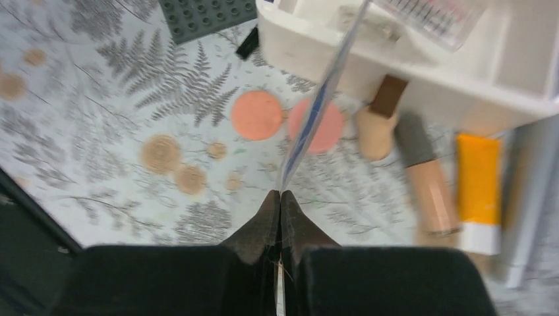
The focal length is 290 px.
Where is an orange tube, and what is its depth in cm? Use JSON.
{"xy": [478, 191], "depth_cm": 27.3}
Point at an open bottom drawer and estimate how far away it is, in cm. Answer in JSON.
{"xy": [395, 72], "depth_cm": 23.6}
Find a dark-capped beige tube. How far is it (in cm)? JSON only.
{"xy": [428, 181], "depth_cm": 26.4}
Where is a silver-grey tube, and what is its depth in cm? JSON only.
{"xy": [534, 197], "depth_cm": 26.3}
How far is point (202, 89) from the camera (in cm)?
30.0
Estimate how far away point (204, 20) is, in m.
0.302
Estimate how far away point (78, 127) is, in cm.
29.0
